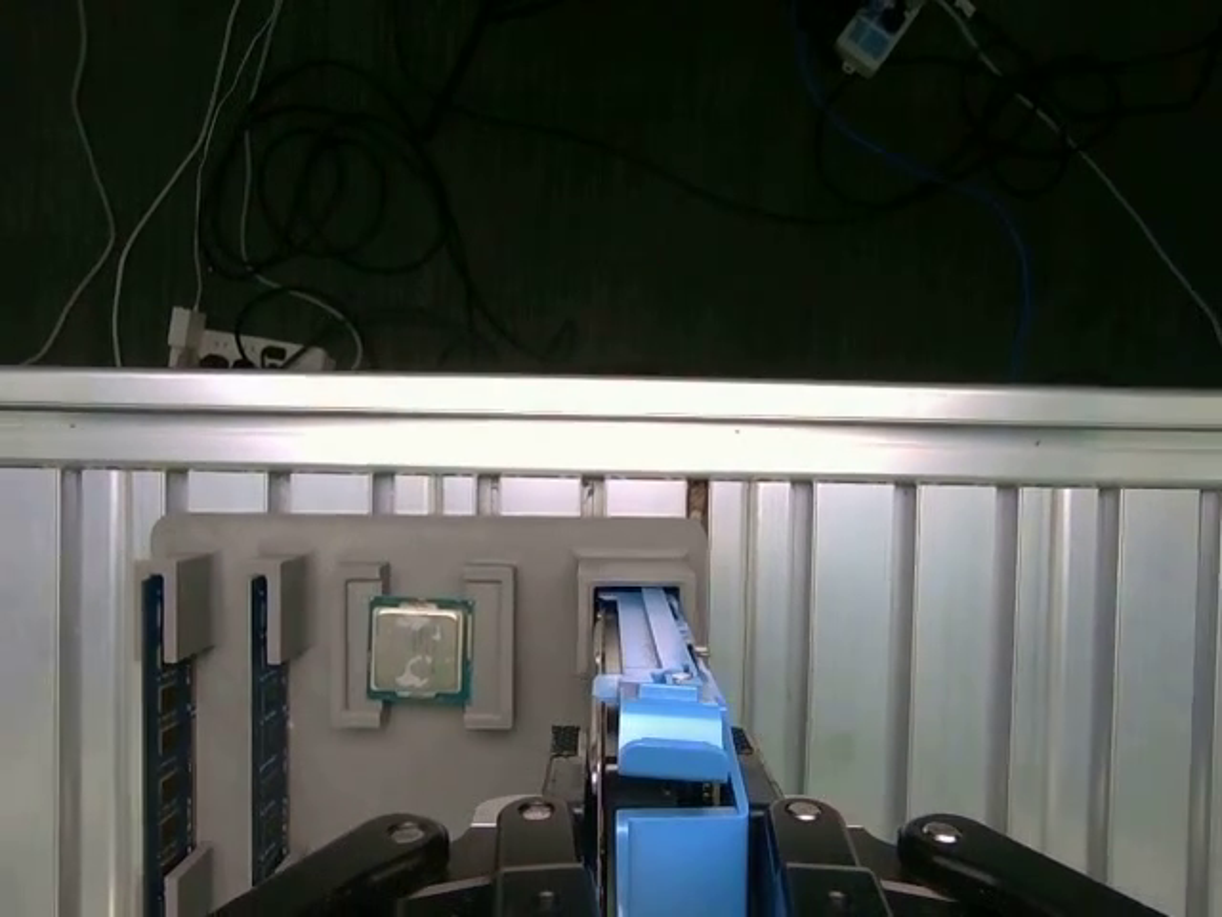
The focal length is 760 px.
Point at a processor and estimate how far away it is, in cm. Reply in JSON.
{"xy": [421, 650], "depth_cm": 26.6}
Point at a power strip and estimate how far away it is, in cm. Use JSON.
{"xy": [251, 350], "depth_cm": 109.9}
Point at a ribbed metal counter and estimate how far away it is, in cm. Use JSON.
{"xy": [955, 671], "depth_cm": 28.9}
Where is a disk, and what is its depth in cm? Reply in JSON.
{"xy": [667, 736], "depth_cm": 13.0}
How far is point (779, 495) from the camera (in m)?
0.288
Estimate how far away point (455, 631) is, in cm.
26.7
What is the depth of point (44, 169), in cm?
111.1
